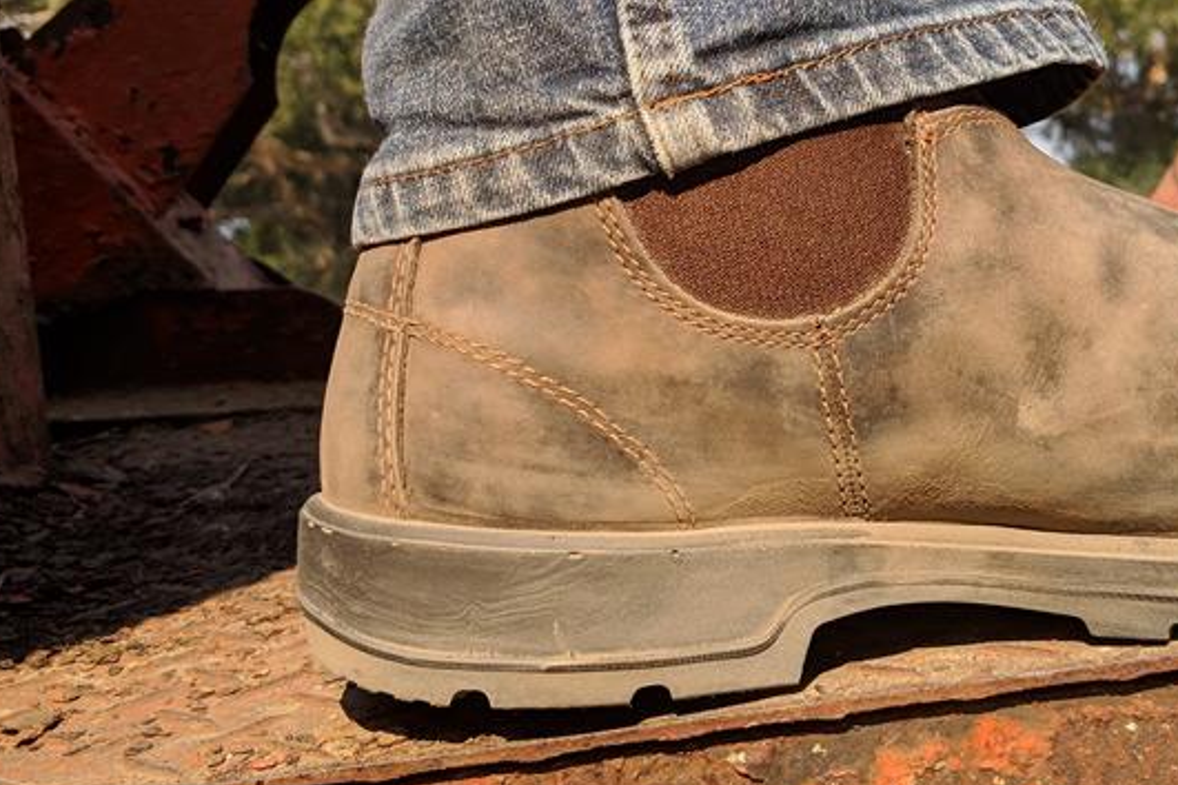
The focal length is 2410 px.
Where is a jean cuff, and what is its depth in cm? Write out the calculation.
Location: (733, 118)
Edges: (356, 211), (1090, 27)
Size in pixels = √((1090 − 356)² + (211 − 27)²) = 757 px
True size ≈ 15.7 cm
Distance from the camera = focal length × true size / size in pixels = 2410 × 15.7 / 757 = 50.0 cm
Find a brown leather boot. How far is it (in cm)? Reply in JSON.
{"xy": [966, 435], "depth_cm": 51.1}
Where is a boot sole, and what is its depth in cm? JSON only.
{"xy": [850, 571], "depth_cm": 51.2}
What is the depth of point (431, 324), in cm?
50.5
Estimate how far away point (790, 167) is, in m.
0.500
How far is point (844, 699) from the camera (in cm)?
49.0
